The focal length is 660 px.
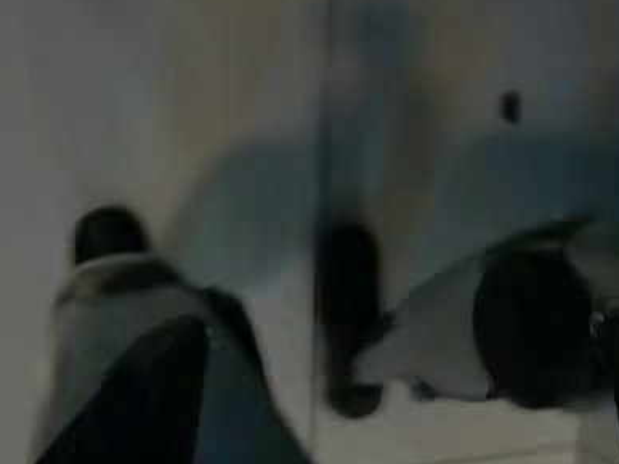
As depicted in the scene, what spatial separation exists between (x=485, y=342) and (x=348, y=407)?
13.03 inches

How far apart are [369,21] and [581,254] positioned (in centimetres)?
38.1

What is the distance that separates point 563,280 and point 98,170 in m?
0.40

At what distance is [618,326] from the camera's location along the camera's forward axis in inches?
4.09

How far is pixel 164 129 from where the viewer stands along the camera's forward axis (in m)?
0.58

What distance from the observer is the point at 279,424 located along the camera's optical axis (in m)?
0.17

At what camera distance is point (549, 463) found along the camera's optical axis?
0.77 meters

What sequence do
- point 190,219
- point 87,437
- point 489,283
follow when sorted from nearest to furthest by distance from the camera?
point 87,437 < point 489,283 < point 190,219

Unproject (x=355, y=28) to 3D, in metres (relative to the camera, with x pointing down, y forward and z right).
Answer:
(-0.193, 0.624, 0.044)

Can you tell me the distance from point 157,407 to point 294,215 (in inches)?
21.52

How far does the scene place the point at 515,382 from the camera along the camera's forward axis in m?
0.33

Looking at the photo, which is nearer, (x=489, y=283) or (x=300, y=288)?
(x=489, y=283)

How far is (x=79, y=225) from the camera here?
1.881ft

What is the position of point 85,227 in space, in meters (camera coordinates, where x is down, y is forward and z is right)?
(-0.004, 0.569, -0.191)

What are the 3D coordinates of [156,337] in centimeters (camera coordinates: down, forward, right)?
(1.6, 10.1, -2.3)

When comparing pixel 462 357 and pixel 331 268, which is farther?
pixel 331 268

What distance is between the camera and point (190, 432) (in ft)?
0.34

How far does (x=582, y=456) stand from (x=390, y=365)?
0.43 metres

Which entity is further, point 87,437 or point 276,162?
point 276,162

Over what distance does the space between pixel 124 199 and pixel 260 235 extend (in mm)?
128

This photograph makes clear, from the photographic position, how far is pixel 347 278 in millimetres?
640

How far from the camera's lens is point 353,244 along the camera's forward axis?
64.6cm

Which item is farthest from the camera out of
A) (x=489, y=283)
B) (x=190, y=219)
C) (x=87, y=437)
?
(x=190, y=219)
